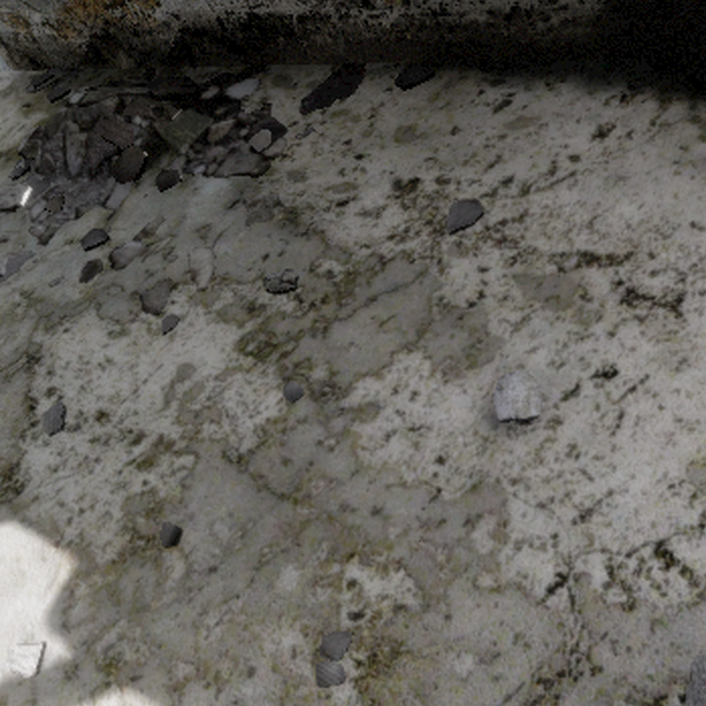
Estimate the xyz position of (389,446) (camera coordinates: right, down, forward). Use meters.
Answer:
(0.13, 0.35, 2.34)

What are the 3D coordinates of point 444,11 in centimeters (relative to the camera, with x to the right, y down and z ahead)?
(43, -163, 336)

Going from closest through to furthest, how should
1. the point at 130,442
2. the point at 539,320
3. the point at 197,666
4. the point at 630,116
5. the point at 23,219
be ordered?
the point at 197,666 < the point at 539,320 < the point at 130,442 < the point at 630,116 < the point at 23,219

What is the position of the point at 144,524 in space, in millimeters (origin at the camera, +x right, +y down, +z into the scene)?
(-828, 688, 2471)

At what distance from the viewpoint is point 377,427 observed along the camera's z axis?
2.40m

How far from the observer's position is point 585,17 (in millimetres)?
3081

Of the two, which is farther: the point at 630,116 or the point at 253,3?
the point at 253,3

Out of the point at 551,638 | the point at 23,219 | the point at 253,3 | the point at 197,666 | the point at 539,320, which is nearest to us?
the point at 551,638

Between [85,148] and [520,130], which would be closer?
[520,130]

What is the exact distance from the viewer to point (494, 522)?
2.06 metres

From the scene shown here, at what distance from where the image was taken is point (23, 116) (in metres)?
4.92

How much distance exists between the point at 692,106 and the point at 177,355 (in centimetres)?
242

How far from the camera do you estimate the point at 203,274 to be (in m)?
3.22

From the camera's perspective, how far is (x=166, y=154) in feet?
13.0

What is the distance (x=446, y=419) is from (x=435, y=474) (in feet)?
0.71

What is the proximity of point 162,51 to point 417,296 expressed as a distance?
2.91m

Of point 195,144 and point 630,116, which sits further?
point 195,144

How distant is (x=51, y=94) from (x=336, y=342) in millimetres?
3564

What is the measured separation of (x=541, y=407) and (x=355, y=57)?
8.15 ft

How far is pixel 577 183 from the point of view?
2.80 metres

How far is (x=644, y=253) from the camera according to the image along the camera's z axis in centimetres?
249

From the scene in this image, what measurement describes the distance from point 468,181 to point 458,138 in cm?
30

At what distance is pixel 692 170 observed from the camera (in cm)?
265
